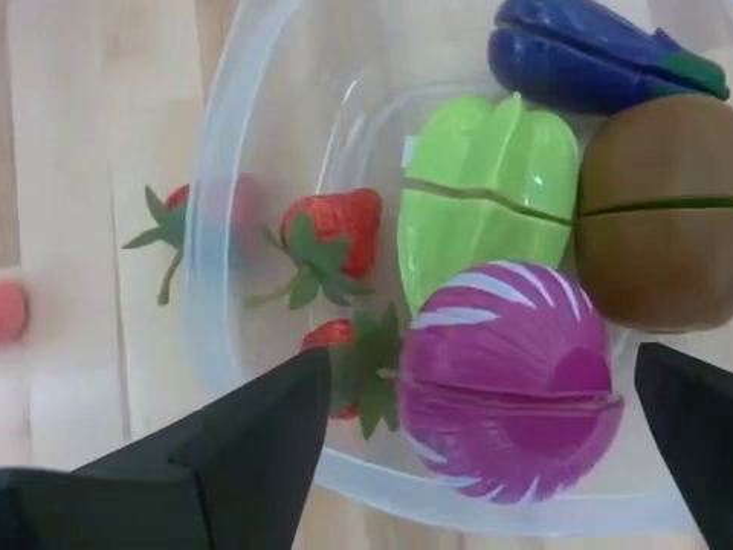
Question: Shifting my gaze from the magenta cabbage to the brown kiwi in this shot, do my eyes move right or left?
Answer: right

Question: If every pixel's y were replaced by height minus y, which side would the dark purple eggplant land on, left or right?
Answer: right

Question: If the magenta cabbage were pushed sideways until it fit snugly against the brown kiwi, which way would it travel in the photo, right or left?
Answer: right

Question: Say the dark purple eggplant is blown rightward. Does it drift toward the middle or the edge of the image?
Answer: the edge

Question: Under the convention that brightness falls off with distance from the lens in a depth image, which object shows up more brightly, the dark purple eggplant or the magenta cabbage?
Answer: the magenta cabbage

